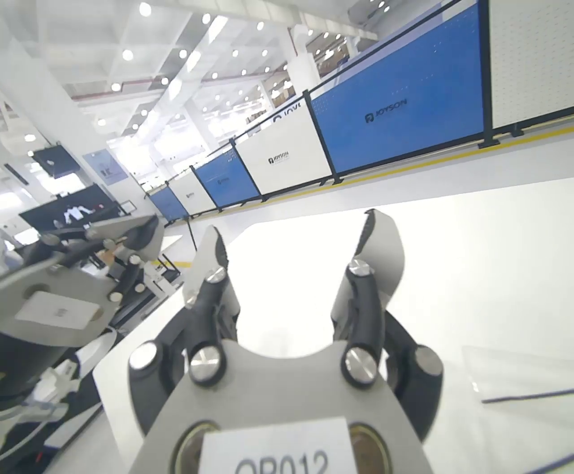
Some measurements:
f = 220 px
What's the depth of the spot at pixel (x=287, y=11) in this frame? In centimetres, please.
The depth is 553.9 centimetres.
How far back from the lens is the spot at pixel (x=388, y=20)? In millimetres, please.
It's roughly 5532 millimetres from the lens.
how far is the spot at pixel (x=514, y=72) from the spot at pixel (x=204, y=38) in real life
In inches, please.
I'd say 258.7 inches.
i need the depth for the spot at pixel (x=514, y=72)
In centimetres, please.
Maybe 138.0 centimetres.
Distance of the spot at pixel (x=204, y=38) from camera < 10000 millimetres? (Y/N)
Y
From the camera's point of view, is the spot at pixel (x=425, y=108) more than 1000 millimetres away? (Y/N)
Y
